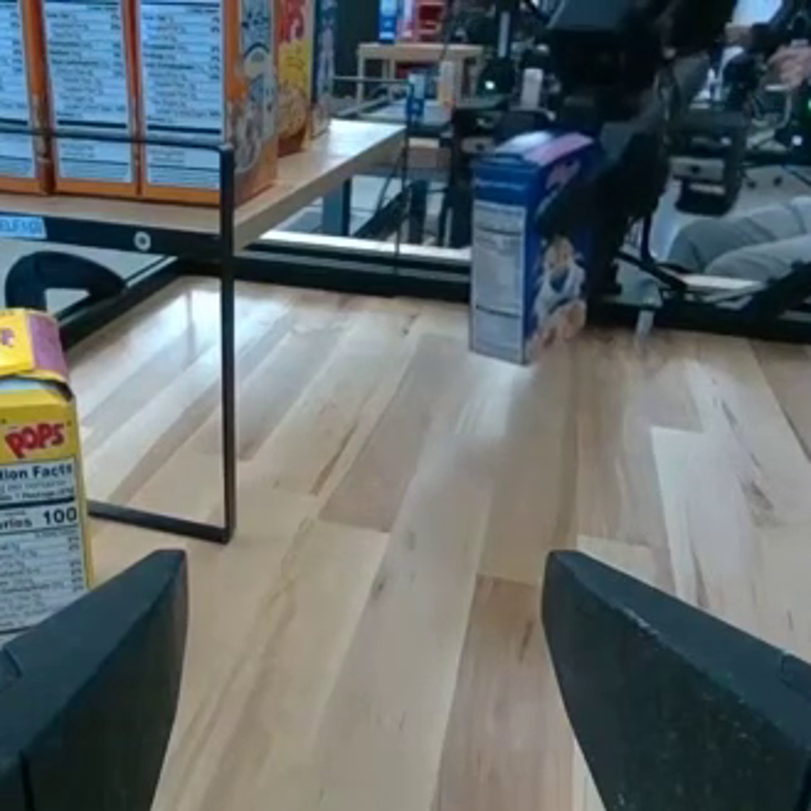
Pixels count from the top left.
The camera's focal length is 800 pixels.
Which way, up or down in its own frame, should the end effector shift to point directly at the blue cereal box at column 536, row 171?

Up

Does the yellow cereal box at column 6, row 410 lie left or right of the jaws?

Left

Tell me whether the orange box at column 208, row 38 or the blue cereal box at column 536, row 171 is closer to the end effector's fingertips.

The orange box

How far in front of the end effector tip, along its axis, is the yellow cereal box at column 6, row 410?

0.132 m

